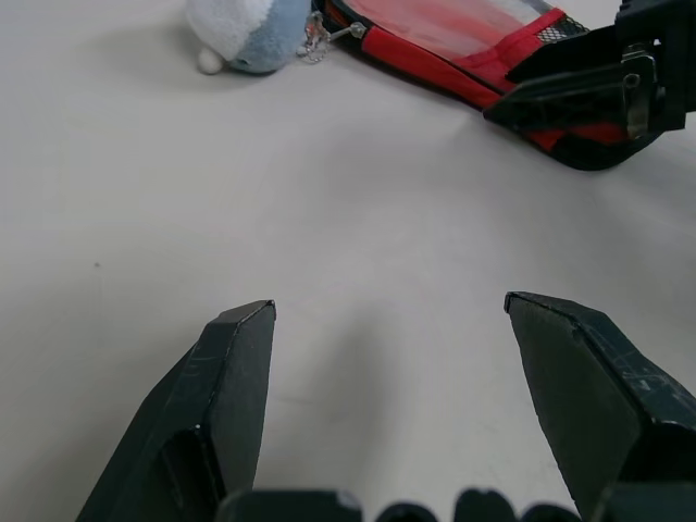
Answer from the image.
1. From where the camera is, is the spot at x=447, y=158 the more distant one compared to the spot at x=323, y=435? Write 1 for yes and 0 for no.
1
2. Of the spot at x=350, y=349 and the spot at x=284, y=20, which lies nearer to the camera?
The spot at x=350, y=349.
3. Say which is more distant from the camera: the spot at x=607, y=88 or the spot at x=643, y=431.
The spot at x=607, y=88.
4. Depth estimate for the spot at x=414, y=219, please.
7.8 inches.
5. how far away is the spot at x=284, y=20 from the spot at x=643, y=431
8.1 inches.
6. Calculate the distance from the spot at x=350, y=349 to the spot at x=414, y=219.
3.0 inches.
